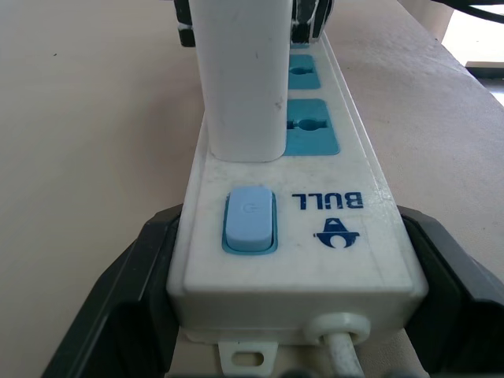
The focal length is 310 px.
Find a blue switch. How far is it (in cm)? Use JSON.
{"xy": [249, 227], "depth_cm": 7.3}
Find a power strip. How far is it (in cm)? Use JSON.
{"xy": [324, 283], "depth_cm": 6.7}
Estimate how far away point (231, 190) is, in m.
0.085
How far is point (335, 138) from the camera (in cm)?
10.1
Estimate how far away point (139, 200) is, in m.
0.122
